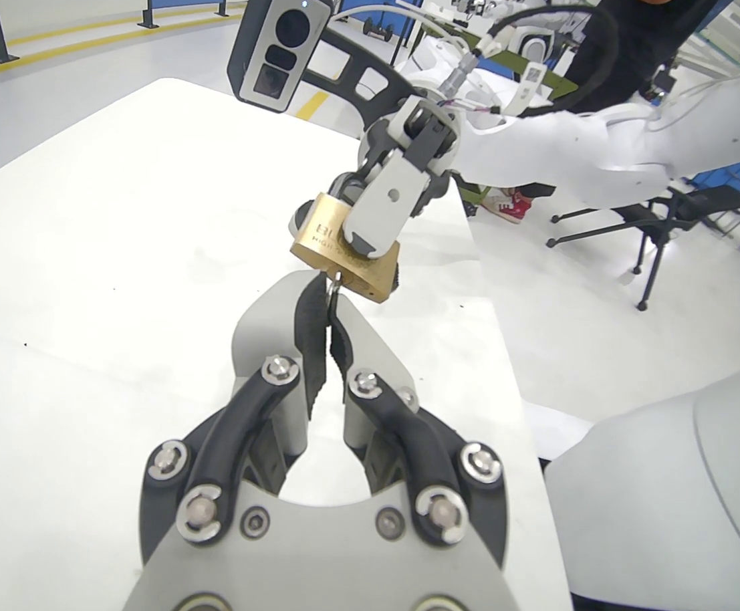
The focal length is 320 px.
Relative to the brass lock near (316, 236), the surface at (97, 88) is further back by 142 cm.
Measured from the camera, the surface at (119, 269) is 26 cm away.
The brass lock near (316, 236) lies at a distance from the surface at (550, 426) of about 73 cm.
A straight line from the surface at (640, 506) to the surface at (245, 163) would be 58 cm long.
